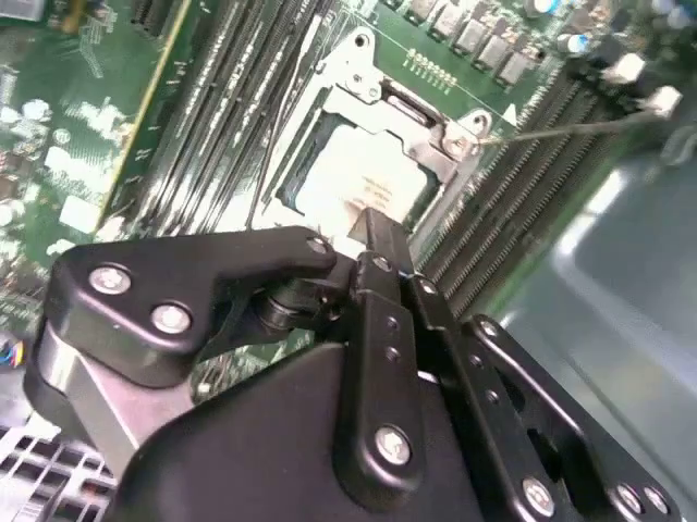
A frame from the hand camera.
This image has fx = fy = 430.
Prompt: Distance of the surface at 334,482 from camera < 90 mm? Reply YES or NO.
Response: YES

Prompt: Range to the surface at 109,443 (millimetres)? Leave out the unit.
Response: 64

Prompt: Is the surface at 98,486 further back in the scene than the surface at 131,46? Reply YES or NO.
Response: YES

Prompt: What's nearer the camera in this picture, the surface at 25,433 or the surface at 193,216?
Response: surface at 193,216

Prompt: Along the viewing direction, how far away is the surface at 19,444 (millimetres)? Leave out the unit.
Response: 227

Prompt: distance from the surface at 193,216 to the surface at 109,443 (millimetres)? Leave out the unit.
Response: 130

